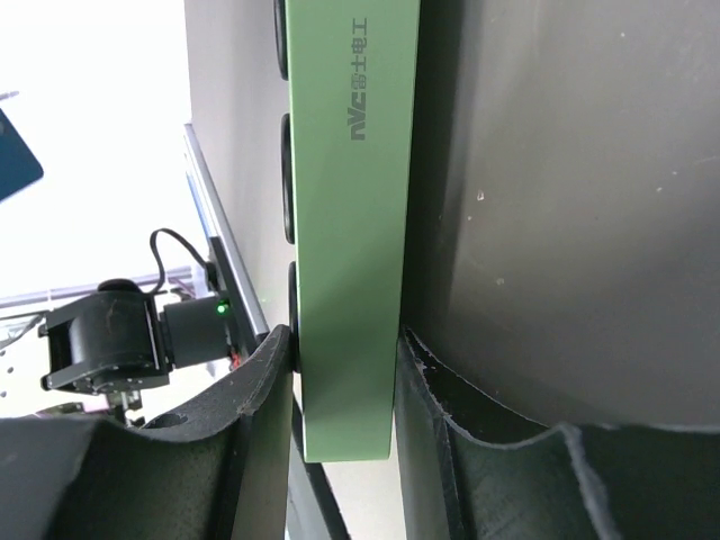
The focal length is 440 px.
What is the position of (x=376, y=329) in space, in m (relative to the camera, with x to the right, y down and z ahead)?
(0.005, 0.016, 0.125)

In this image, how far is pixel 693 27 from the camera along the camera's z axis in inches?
2.44

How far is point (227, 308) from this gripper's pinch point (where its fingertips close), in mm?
299

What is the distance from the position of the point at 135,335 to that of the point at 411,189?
0.325 meters

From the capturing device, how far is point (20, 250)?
0.646 metres

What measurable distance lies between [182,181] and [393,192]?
0.638 metres

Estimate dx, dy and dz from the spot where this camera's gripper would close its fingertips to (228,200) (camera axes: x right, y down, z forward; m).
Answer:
(-0.114, -0.086, 0.247)

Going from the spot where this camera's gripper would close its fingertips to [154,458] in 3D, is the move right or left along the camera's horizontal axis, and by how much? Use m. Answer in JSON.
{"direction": "left", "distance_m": 0.017}

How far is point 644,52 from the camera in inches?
2.69

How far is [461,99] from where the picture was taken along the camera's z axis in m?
0.107

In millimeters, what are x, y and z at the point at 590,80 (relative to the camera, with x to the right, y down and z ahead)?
(41, -34, 77)

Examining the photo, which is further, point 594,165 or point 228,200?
point 228,200

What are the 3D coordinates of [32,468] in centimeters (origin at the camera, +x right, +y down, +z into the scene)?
(-2.4, 1.4, 3.2)

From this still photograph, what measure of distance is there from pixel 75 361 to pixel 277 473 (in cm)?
33.3

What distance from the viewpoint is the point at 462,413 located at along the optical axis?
0.256 ft

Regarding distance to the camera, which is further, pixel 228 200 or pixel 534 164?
pixel 228 200

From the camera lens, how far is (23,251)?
0.649 metres

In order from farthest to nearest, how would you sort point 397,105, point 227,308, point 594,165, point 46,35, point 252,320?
point 46,35
point 227,308
point 252,320
point 397,105
point 594,165

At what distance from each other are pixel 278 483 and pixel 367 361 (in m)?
0.042

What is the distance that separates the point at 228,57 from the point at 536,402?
0.304 meters

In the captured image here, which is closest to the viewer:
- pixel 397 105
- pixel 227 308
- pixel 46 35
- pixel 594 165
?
pixel 594 165

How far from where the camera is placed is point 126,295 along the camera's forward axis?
1.267 feet

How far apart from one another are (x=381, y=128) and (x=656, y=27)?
0.055 m

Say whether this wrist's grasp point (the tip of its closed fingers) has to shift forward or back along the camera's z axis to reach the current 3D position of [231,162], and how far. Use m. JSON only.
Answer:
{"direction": "forward", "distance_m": 0.214}

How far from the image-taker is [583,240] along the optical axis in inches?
3.30

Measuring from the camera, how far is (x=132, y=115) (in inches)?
22.41

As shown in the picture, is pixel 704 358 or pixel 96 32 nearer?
pixel 704 358
